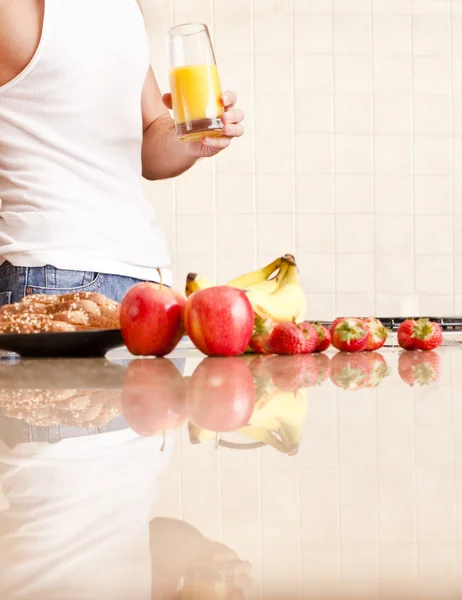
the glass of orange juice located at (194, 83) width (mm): 62
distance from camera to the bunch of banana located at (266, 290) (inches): 64.1
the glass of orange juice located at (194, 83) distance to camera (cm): 164.6
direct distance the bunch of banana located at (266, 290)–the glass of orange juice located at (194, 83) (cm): 27.4
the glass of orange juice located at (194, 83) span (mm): 145
